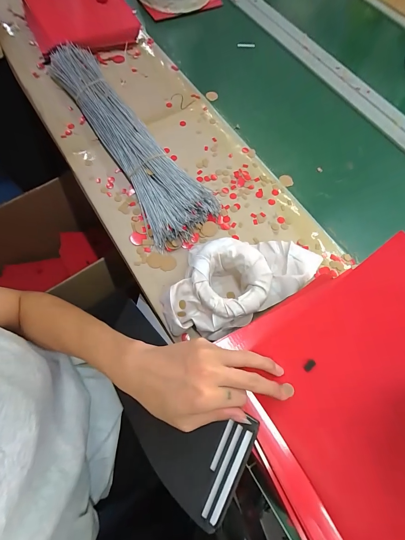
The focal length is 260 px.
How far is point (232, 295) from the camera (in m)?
0.382
